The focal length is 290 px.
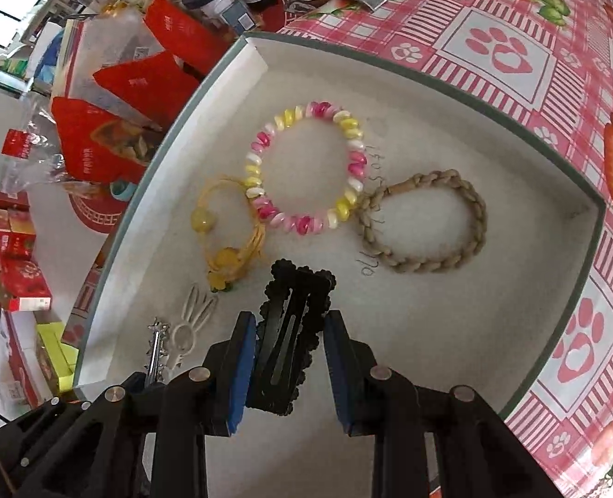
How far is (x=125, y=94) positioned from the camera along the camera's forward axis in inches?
11.36

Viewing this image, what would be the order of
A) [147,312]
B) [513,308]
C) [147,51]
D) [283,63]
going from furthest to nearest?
[147,51]
[147,312]
[283,63]
[513,308]

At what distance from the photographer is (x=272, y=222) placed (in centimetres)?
14.2

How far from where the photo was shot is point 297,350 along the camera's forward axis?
0.412ft

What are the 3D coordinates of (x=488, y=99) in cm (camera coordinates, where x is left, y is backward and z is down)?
(-10.5, -12.0, -8.4)

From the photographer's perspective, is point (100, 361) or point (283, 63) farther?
point (100, 361)

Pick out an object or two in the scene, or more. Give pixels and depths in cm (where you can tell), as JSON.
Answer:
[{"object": "yellow bead bracelet", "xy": [229, 234]}, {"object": "black scalloped hair clip", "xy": [291, 331], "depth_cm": 12.5}, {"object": "braided bracelet", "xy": [425, 221]}, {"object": "desk", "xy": [573, 73]}]

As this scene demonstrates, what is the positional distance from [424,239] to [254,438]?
143mm

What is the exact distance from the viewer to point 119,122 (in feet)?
1.113

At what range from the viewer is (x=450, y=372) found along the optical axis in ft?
0.370

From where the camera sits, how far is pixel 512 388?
10.1 centimetres

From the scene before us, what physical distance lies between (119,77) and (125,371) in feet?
1.127

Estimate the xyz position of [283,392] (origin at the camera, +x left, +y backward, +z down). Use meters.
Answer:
(0.010, -0.127, 0.070)

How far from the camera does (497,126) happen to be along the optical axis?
94mm

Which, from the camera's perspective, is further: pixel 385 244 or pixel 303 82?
pixel 303 82

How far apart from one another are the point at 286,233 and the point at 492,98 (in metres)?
0.142

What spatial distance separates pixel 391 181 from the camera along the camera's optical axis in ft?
0.423

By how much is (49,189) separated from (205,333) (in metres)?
2.029
